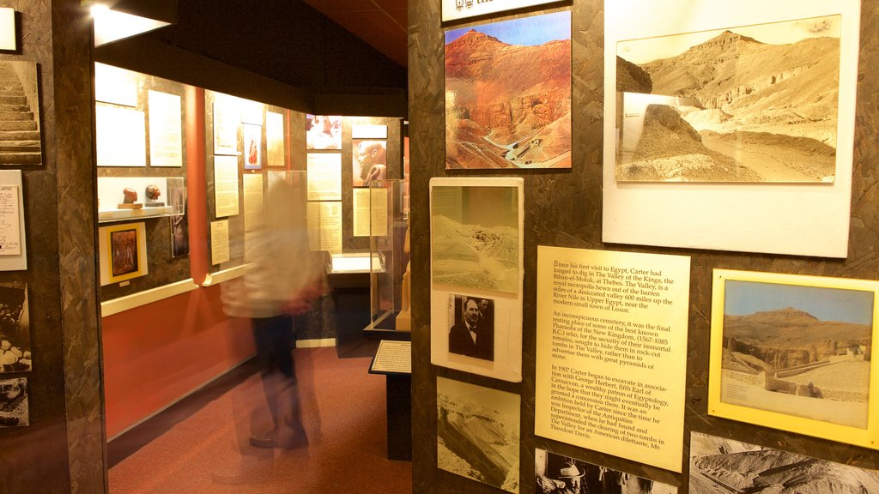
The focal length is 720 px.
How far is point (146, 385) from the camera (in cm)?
445.2
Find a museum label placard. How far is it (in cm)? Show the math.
Location: (612, 352)
Edges: (601, 251), (626, 457)
Apparent size = √((626 - 601)² + (457 - 251)²) = 208 px
Real size ≈ 50.4 cm
Depth = focal length · real size / apparent size = 720 · 50.4 / 208 = 174.5 cm
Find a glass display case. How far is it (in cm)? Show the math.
Location: (387, 254)
Edges: (383, 337), (387, 180)
Apparent size = √((387 - 383)² + (337 - 180)²) = 157 px
Real size ≈ 86.4 cm
Depth = focal length · real size / apparent size = 720 · 86.4 / 157 = 396.2 cm
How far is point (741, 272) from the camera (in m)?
1.581
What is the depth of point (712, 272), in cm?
161.4
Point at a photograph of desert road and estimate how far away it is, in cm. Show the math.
Location: (730, 105)
Edges: (617, 118), (837, 91)
Apparent size = √((837 - 617)² + (118 - 91)²) = 222 px
Real size ≈ 47.8 cm
Depth = focal length · real size / apparent size = 720 · 47.8 / 222 = 155.0 cm
